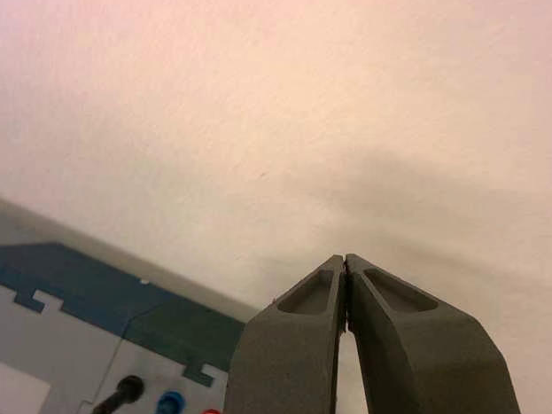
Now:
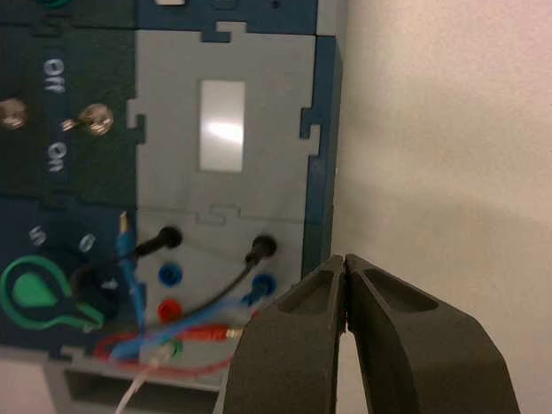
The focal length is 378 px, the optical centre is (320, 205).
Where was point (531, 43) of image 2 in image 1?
[405, 245]
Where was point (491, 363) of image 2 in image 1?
on the gripper
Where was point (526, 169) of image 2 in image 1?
hidden
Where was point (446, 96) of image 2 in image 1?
hidden
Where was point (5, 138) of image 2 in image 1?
out of view
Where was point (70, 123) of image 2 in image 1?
out of view
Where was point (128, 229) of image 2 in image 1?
out of view
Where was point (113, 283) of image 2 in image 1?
out of view
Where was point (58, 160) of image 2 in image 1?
out of view
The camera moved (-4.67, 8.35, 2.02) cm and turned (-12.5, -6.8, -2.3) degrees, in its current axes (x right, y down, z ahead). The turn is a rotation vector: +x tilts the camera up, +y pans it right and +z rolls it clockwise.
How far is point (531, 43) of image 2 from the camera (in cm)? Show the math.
In image 1: (405, 245)
Lens distortion: small
With the camera's turn undone = (405, 245) rotated by (12.5, 6.8, 2.3) degrees = (454, 167)
Shift in y = 167 - 43 = 124 px
Pixels from centre = 167 - 205 = -38 px
Depth = (focal length * move down - pixels from centre * move ahead) / shift = (378 * 8.35 - (-38) * 2.02) / 124 = (3156.3 - (-76.76)) / 124 = 3233.06 / 124 = 26.1 cm
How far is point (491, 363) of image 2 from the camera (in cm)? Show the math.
In image 1: it moves with the camera, so can't triangulate
Estimated depth: about 7.0 cm
